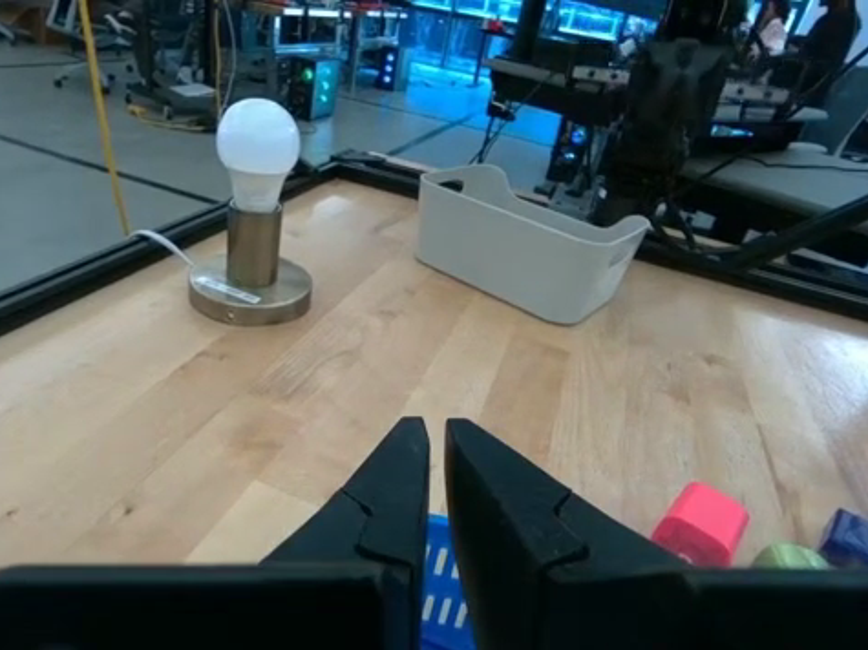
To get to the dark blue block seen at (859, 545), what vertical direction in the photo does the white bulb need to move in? Down.
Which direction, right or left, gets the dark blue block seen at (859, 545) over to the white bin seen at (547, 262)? Left.
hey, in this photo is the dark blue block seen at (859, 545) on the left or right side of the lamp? Right.
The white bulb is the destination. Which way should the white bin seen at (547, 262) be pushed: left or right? Left.
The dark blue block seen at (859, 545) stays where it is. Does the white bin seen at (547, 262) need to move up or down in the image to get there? Down.
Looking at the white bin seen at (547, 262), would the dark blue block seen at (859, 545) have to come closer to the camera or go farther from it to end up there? Farther.
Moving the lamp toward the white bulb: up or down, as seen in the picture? Up.
